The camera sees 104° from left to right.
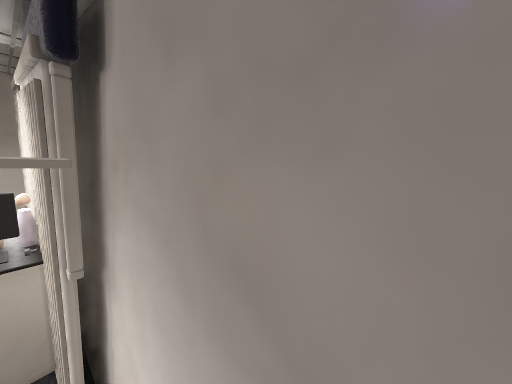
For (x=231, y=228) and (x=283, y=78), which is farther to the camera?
(x=231, y=228)

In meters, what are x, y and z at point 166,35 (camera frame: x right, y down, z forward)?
(-0.235, -0.410, 0.527)

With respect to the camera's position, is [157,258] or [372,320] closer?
[372,320]

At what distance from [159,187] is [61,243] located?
79.4 centimetres

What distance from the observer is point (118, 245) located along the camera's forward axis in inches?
37.65

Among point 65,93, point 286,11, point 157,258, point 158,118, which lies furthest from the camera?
point 65,93

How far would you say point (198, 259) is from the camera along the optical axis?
524 millimetres

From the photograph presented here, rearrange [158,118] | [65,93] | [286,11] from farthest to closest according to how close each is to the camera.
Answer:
[65,93] → [158,118] → [286,11]

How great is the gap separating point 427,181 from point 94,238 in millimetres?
1621

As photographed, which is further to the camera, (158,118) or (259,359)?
(158,118)

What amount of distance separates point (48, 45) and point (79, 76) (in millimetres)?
528

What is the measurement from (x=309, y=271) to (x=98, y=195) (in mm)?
1242

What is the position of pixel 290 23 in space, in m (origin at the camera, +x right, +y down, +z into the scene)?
(0.052, -0.255, 0.304)

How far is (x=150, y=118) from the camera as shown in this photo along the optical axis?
0.63 meters

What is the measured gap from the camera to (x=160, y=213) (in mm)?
642

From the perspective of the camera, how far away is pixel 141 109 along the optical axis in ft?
2.17

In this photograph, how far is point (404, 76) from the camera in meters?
0.22

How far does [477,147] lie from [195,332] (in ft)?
2.28

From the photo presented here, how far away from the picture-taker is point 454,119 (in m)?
0.20

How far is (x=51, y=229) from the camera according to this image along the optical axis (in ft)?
3.20

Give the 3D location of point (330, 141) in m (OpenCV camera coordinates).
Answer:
(0.105, -0.071, 0.282)

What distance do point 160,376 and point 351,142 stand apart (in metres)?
1.04

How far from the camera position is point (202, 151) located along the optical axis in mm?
472
